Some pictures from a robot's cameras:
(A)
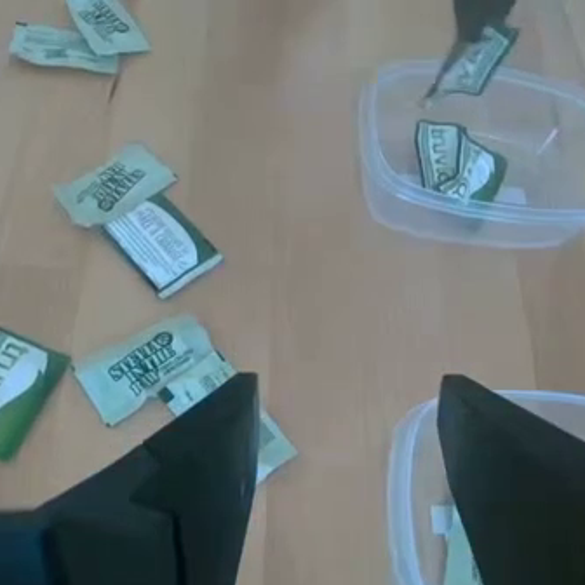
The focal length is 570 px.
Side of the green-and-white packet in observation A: left.
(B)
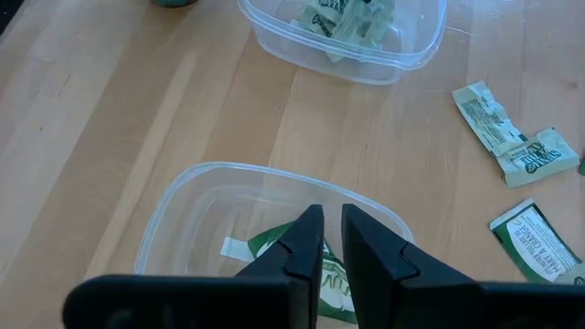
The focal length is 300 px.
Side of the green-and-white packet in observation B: right.
